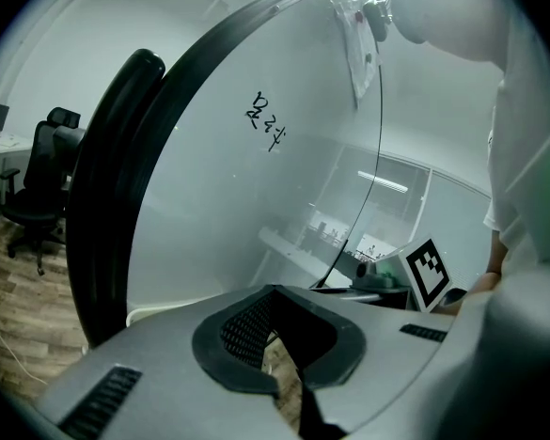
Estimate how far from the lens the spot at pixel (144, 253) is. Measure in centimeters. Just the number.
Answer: 7.5
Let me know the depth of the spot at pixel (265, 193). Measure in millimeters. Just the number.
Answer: 143
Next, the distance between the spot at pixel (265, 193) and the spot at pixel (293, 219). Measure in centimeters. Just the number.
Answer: 8.6
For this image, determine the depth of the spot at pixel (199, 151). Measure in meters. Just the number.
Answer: 0.079
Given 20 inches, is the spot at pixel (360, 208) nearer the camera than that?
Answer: Nope.
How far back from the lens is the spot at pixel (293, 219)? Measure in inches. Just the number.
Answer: 8.5
